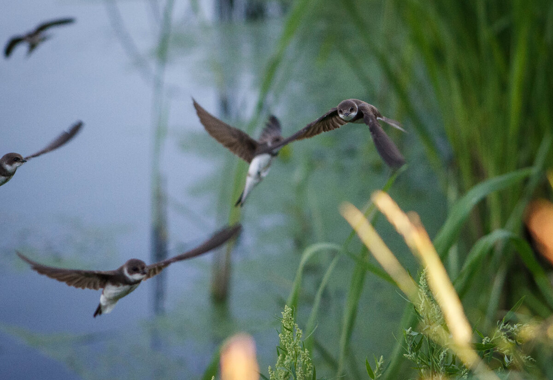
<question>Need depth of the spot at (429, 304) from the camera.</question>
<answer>77.1 cm</answer>
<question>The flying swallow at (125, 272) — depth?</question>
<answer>79.1 cm</answer>
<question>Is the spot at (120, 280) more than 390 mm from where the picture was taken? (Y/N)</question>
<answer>Y</answer>
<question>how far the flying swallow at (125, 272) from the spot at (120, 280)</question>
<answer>1.9 cm</answer>
